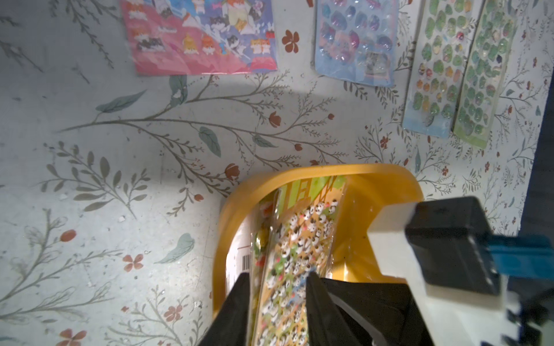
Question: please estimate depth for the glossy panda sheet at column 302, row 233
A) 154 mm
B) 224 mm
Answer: A

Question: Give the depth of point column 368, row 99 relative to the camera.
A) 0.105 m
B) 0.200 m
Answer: B

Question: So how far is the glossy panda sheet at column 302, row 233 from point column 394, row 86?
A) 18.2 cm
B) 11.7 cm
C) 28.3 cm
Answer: A

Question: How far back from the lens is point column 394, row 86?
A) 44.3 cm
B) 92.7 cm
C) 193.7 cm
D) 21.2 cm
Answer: D

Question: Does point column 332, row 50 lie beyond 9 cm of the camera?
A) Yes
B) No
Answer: A

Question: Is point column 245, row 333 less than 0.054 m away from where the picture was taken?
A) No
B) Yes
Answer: A

